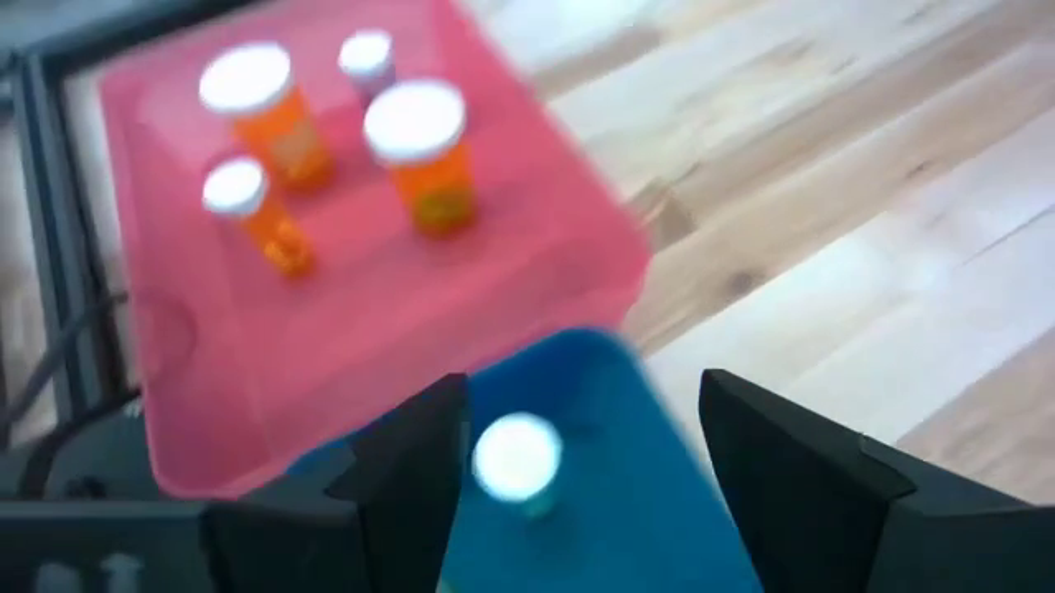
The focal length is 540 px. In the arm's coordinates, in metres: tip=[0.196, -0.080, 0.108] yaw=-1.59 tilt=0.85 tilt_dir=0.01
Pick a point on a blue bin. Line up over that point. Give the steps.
Blue bin: pixel (518, 458)
Spot straight below the gripper: (569, 497)
Offset right in the image ≈ -0.018 m
Offset up in the image ≈ 0.002 m
Image right, in the arm's axes = (cos(yaw), sin(yaw)) = (cos(-1.59), sin(-1.59)) = (-0.019, -1.000)
Image up, in the arm's axes = (-sin(yaw), cos(yaw)) = (1.000, -0.019)
Move = offset right × image right + offset up × image up = -0.018 × (-0.019, -1.000) + 0.002 × (1.000, -0.019) = (0.002, 0.018) m
Target = tip + move = (0.196, -0.080) + (0.002, 0.018) = (0.198, -0.062) m
Distance to move = √(0.002² + 0.018²) = 0.018 m
Already lined up (within 0.02 m)? 0.018 < 0.02, so yes
